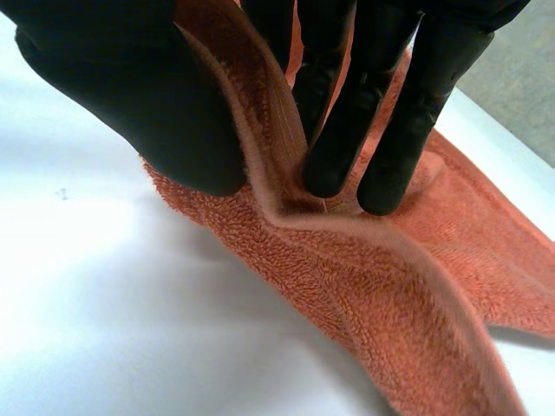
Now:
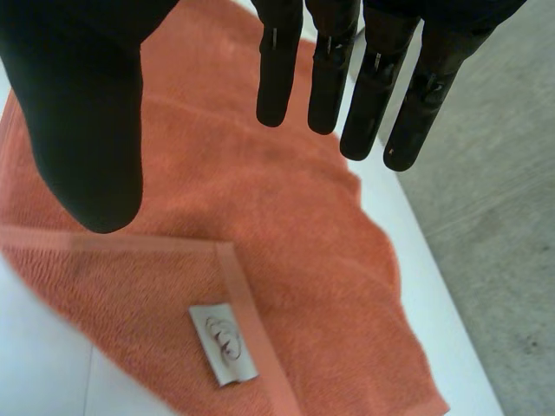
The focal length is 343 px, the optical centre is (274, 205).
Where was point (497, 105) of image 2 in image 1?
out of view
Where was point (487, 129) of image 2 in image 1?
out of view
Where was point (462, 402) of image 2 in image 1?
out of view
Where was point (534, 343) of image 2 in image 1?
out of view
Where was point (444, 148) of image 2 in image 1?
out of view
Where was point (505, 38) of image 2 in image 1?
out of view
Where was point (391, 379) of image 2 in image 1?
out of view
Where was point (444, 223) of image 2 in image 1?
out of view
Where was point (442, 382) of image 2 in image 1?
out of view
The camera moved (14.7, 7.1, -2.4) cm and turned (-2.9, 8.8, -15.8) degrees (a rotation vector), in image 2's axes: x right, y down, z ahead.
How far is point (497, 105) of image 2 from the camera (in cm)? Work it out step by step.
Same point in image 1: out of view, so can't triangulate
Estimated depth ≈ 58.8 cm
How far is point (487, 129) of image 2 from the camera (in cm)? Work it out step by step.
Same point in image 1: out of view, so can't triangulate
Estimated depth ≈ 59.0 cm
